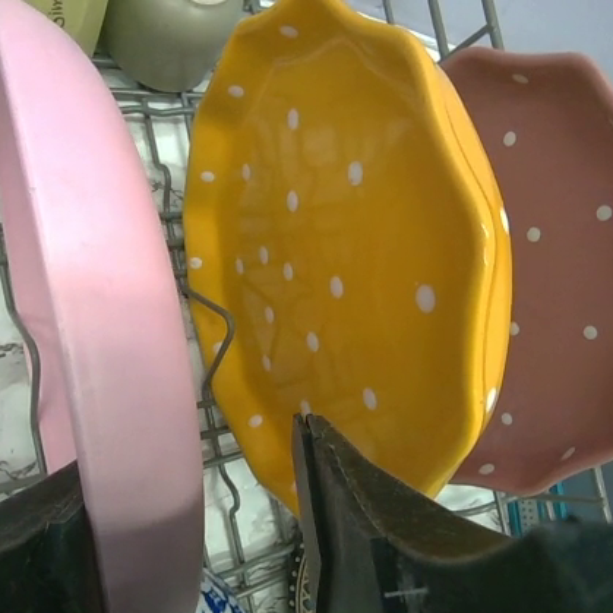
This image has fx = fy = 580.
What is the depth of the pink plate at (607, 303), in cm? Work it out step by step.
True size ≈ 15.5 cm
Edges: (569, 54), (581, 468)
Size in pixels = √((581 − 569)² + (468 − 54)²) = 414 px
Depth = focal length × true size ÷ size in pixels = 580 × 15.5 ÷ 414 = 21.7 cm
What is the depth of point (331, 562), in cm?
10.9
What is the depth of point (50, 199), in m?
0.09
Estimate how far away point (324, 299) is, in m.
0.22
